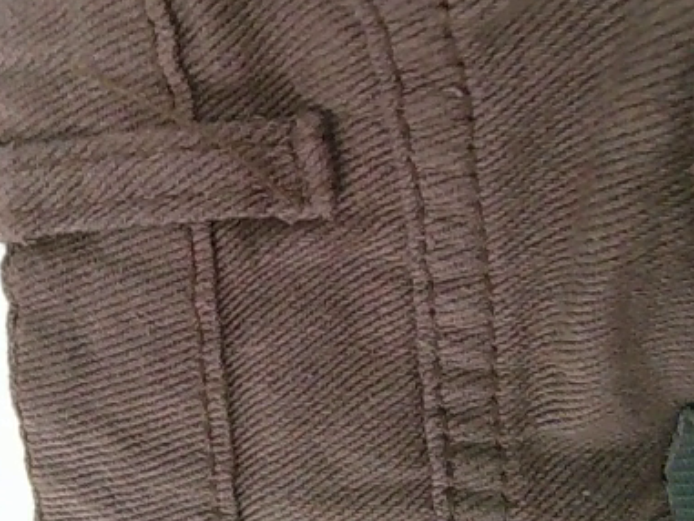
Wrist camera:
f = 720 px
depth to pixel column 159, row 28 = 90 mm
pixel column 88, row 153 z-depth = 100 mm
pixel column 496, row 299 distance from lens = 90 mm
measured distance pixel column 490, row 277 to pixel column 602, row 8 = 34 mm
pixel column 602, row 8 distance from viewpoint = 74 mm
